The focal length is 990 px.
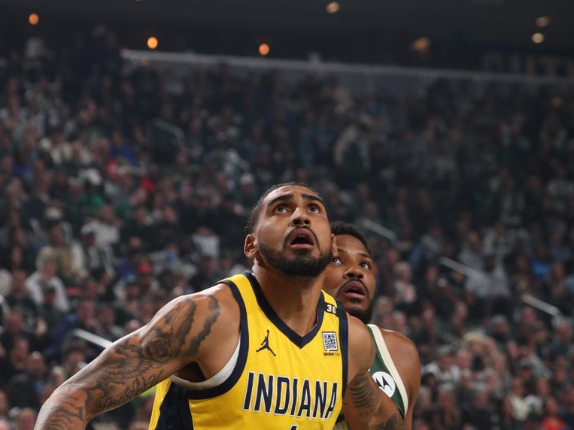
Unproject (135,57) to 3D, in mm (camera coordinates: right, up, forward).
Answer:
(-2720, 2821, 17659)

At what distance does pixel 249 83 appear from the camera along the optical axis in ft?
57.5

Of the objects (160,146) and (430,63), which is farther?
(430,63)

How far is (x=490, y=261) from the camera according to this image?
14.3 m

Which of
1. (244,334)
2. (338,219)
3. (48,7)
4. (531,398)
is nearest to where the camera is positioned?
(244,334)

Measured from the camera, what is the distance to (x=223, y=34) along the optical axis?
1935 cm

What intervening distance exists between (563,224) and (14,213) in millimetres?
8938

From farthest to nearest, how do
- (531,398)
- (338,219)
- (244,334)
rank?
(338,219)
(531,398)
(244,334)

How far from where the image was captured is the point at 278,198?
3373 mm

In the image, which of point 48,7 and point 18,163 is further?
point 48,7

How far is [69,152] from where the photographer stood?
1346 centimetres

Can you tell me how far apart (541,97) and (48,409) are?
17.4m

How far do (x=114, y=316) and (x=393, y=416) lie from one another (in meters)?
6.84

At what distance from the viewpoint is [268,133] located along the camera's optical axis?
1661cm

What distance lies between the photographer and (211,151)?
1570cm

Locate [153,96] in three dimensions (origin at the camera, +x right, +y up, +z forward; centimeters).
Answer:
(-222, 196, 1636)

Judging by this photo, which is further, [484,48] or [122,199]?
[484,48]

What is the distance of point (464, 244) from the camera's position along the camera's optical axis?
15.0m

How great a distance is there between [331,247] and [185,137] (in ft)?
41.9

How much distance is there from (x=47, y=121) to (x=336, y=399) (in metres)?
11.9

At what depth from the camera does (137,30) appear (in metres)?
19.0

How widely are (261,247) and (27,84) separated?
13.0 metres

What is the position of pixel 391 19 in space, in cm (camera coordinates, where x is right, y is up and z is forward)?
(205, 383, 1935)
